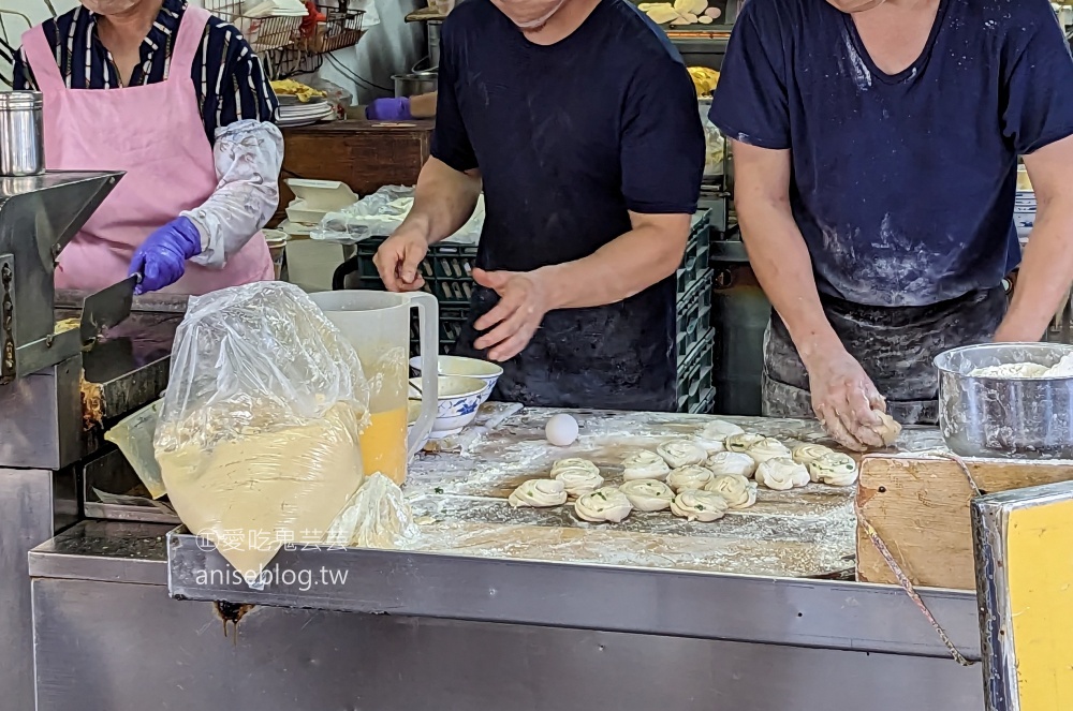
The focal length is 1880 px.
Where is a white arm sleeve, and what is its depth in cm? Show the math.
Position in the image: (239, 190)
Endpoints: (211, 267), (263, 121)
Size in the image = sqrt((263 - 211)**2 + (267 - 121)**2) = 155 px
Actual size ~ 29.2 cm
Depth = focal length * actual size / size in the image = 1880 * 29.2 / 155 = 354.2 cm
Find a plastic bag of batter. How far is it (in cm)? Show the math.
Position in the image: (261, 421)
Endpoints: (252, 580), (263, 282)
Size in the image = sqrt((263 - 252)**2 + (580 - 282)**2) = 298 px
Actual size ~ 39.3 cm
Depth = focal length * actual size / size in the image = 1880 * 39.3 / 298 = 247.9 cm
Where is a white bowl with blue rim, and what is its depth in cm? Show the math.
Position in the image: (466, 371)
Endpoints: (410, 358), (498, 379)
Size in the image = sqrt((498 - 410)**2 + (379 - 358)**2) = 90 px
Actual size ~ 15.0 cm
Depth = focal length * actual size / size in the image = 1880 * 15.0 / 90 = 313.3 cm
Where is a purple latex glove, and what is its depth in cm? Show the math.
Position in the image: (165, 255)
Endpoints: (134, 292), (193, 223)
Size in the image = sqrt((193 - 134)**2 + (292 - 223)**2) = 91 px
Actual size ~ 15.3 cm
Depth = focal length * actual size / size in the image = 1880 * 15.3 / 91 = 316.1 cm
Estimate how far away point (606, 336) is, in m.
3.681
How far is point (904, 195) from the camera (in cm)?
330.8
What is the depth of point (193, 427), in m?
2.469
